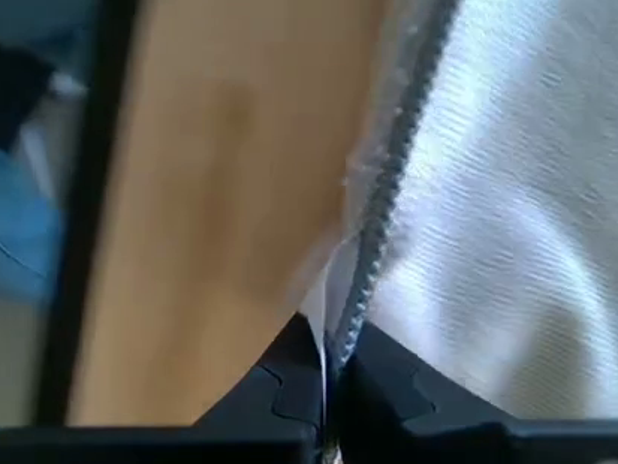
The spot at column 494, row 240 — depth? 16.1 centimetres
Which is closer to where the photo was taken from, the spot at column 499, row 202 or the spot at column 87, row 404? the spot at column 499, row 202
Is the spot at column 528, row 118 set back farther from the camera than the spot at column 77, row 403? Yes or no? no
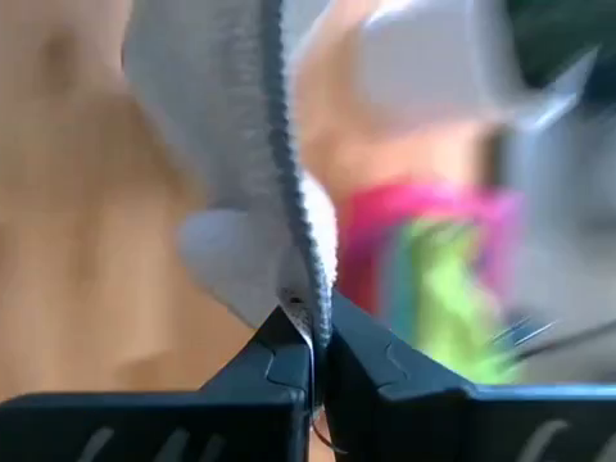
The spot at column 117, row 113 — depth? 27.2 centimetres
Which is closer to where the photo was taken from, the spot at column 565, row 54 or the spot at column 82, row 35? the spot at column 82, row 35
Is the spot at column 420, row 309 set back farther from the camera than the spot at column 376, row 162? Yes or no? no
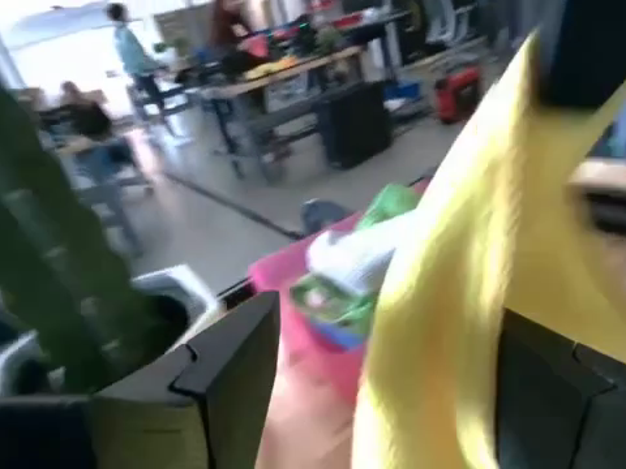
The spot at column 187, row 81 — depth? 366.9 centimetres
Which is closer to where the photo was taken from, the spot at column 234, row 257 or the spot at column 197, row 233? the spot at column 234, row 257
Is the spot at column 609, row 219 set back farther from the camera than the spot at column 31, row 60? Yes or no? no
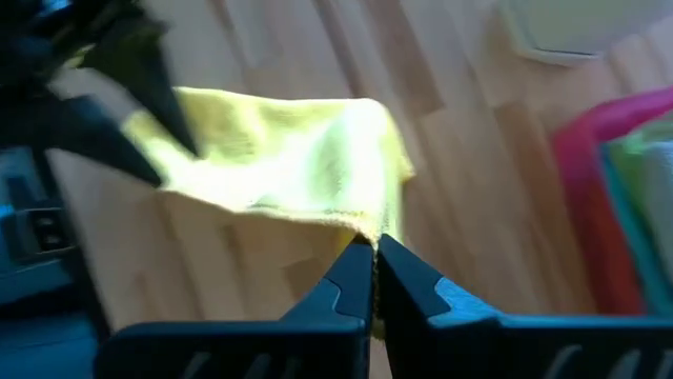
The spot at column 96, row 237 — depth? 35.4 centimetres
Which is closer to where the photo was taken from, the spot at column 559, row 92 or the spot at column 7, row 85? the spot at column 7, row 85
